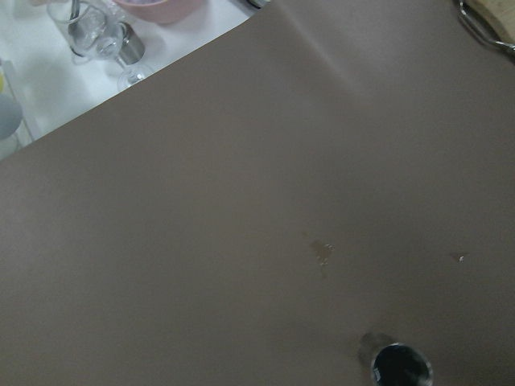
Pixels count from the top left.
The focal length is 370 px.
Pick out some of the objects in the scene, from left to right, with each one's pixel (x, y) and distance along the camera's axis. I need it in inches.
clear wine glass: [89, 28]; 19.1 in
silver metal cup: [132, 51]; 25.0 in

